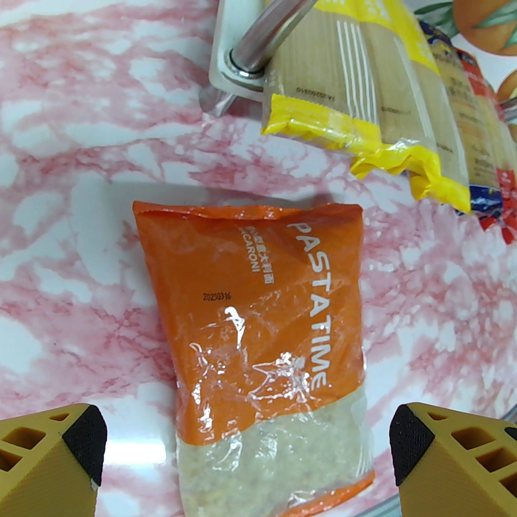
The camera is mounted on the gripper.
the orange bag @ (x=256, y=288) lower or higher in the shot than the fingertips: higher
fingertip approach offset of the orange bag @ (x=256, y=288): 4.3 in
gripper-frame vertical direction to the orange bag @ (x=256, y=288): down
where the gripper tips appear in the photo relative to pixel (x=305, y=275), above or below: below
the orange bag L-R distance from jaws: 0.6 in to the right
